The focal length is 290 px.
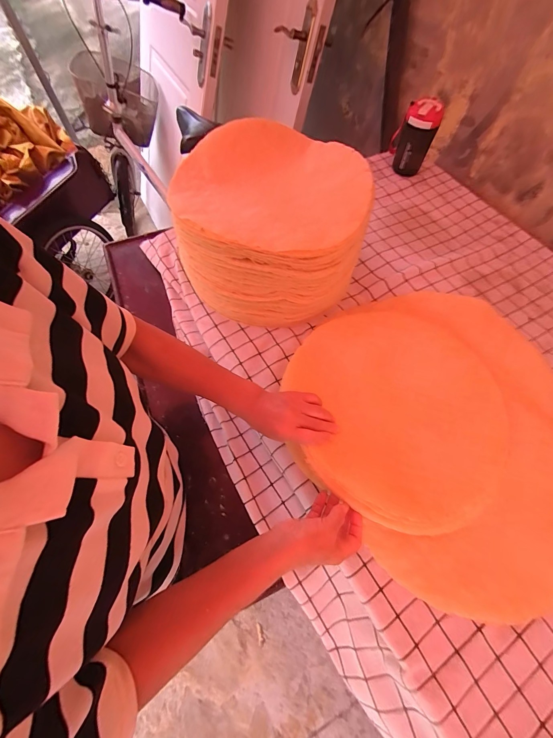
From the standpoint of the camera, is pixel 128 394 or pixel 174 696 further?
pixel 174 696

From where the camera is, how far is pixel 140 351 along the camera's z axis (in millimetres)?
399

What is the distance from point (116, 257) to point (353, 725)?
4.934ft

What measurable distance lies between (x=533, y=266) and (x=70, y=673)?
961 millimetres

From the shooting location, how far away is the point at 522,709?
353mm

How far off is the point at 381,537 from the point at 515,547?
185mm

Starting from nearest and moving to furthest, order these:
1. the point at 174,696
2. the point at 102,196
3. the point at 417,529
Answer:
the point at 417,529, the point at 174,696, the point at 102,196

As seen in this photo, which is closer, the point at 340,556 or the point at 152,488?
the point at 152,488

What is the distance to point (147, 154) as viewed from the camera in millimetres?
1479

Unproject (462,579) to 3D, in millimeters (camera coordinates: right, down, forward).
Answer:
(252, 285, 399)

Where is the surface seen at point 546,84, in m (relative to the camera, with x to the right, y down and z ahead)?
(0.609, -0.641, 0.662)

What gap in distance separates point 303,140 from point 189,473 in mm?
685

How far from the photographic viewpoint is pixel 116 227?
5.934 ft

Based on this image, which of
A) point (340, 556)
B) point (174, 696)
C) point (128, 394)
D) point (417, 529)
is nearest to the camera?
point (128, 394)

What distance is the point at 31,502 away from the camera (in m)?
0.159

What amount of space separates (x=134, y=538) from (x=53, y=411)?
13.9 centimetres

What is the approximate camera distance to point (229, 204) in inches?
20.16

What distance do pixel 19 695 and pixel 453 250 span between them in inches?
35.29

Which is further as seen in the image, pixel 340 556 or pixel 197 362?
pixel 197 362

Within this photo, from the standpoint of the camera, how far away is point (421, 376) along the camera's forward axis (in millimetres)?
513

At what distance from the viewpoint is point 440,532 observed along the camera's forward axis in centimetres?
40.4

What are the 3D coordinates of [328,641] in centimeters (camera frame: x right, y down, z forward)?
(8.3, 43.2, 46.6)

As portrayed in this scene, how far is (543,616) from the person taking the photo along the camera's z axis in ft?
1.286
